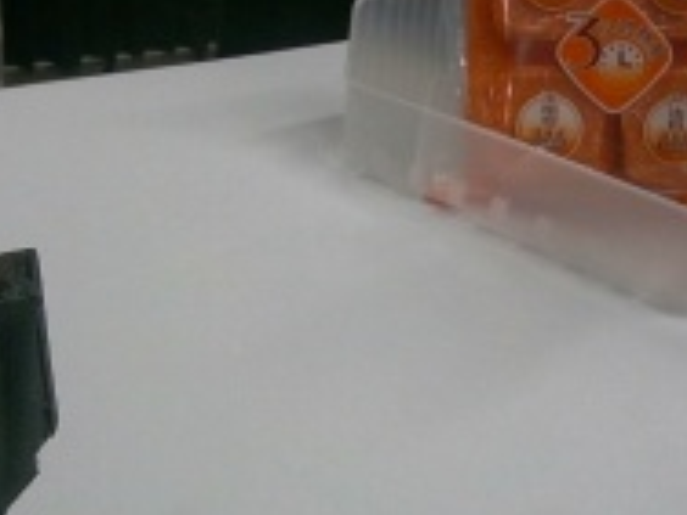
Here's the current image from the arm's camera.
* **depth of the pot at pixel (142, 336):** No pot visible.
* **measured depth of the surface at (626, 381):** 31cm.
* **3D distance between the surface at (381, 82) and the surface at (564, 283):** 17cm.
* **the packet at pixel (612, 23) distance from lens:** 39cm.
